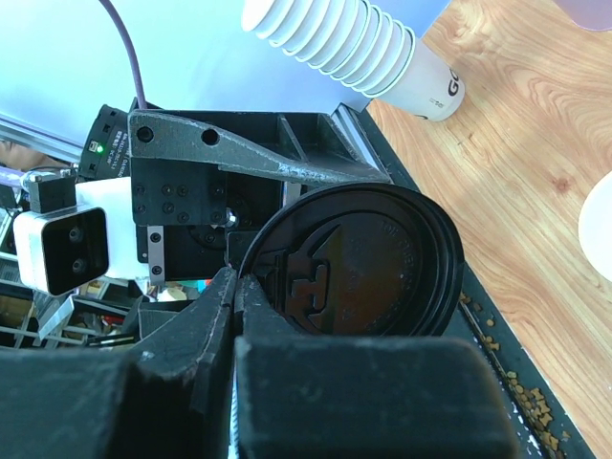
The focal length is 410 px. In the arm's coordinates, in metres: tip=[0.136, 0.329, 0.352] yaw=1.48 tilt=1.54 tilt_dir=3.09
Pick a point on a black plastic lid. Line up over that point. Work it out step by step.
Black plastic lid: pixel (355, 257)
Spot straight below the gripper: (320, 302)
Gap right in the picture ~ 0.018 m
Gap up in the picture ~ 0.014 m
Picture right, in the arm's axes = (cos(yaw), sin(yaw)) = (cos(1.48), sin(1.48)) = (0.091, 0.996)
Picture up, in the arm's axes = (-sin(yaw), cos(yaw)) = (-0.996, 0.091)
Move = gap right * picture right + gap up * picture up = 0.018 * (0.091, 0.996) + 0.014 * (-0.996, 0.091) = (-0.012, 0.019) m
New position = tip + move = (0.136, 0.329) + (-0.012, 0.019) = (0.124, 0.348) m
Length of the move = sqrt((-0.012)**2 + 0.019**2) = 0.022 m
Lined up before moving (within 0.02 m)? 0.022 >= 0.02, so no
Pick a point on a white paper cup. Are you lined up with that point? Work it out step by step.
White paper cup: pixel (428, 91)
Spot straight below the gripper: (320, 302)
Gap right in the picture ~ -0.024 m, ignoring height (the point only appears right of the landing spot because of the viewpoint)
Gap up in the picture ~ 0.347 m
Picture right, in the arm's axes = (cos(yaw), sin(yaw)) = (cos(1.48), sin(1.48)) = (0.091, 0.996)
Picture up, in the arm's axes = (-sin(yaw), cos(yaw)) = (-0.996, 0.091)
Move = gap right * picture right + gap up * picture up = -0.024 * (0.091, 0.996) + 0.347 * (-0.996, 0.091) = (-0.348, 0.008) m
New position = tip + move = (0.136, 0.329) + (-0.348, 0.008) = (-0.212, 0.337) m
Length of the move = sqrt((-0.348)**2 + 0.008**2) = 0.348 m
Lined up (within 0.02 m)? 0.348 >= 0.02, so no
